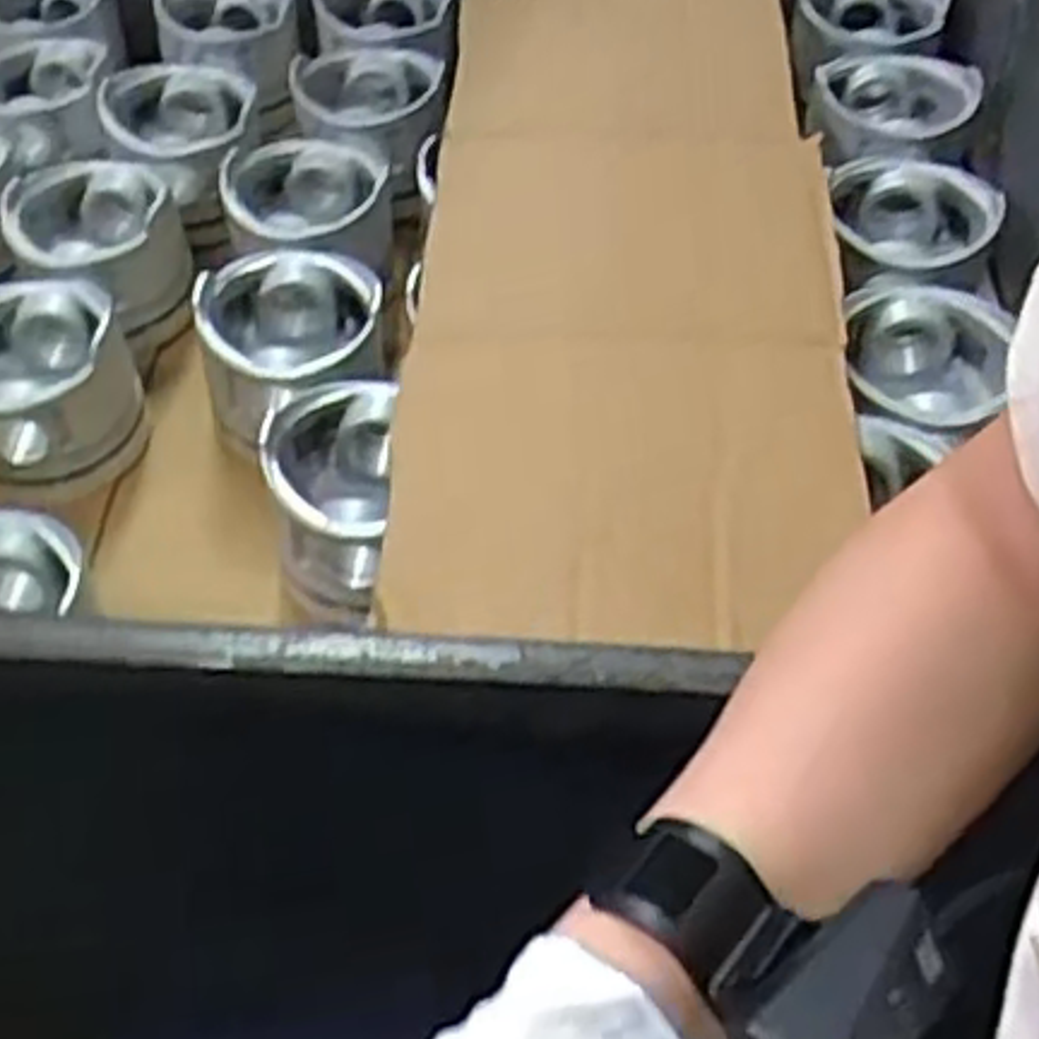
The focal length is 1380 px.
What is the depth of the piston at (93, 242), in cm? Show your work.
Opposite edges: (145, 164), (145, 366)
True size ≈ 13.2 cm
Size in the image = 366 − 164 = 202 px
Distance = focal length × true size ÷ size in the image = 1380 × 13.2 ÷ 202 = 90.2 cm
